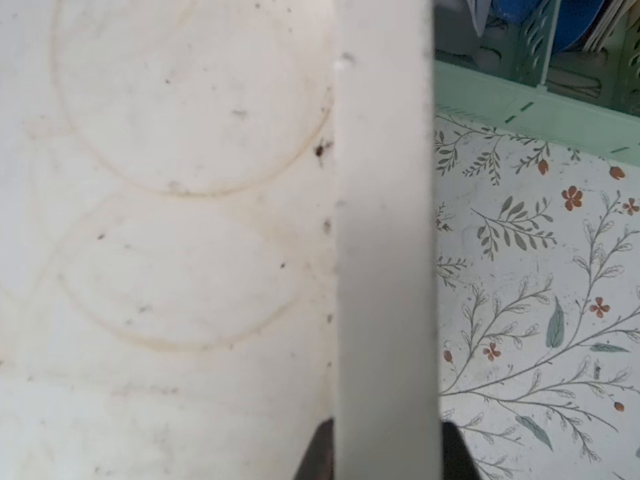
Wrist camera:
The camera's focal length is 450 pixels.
Can you tell how far the surface at column 608, row 445 is from the camera, in centimetres? Reply in plain English.
Answer:
I'd estimate 31.7 cm.
Let me know the depth of the surface at column 107, row 44. Measure in centimetres. Reply in plain English.
Answer:
Somewhere near 11.5 cm.
Determine whether the surface at column 238, row 440 or the surface at column 392, row 415 is closer to the camera. Reply in plain English.
Answer:
The surface at column 392, row 415 is closer to the camera.
Is the surface at column 602, row 70 nearer than 10 cm to the camera or not?
Answer:
no
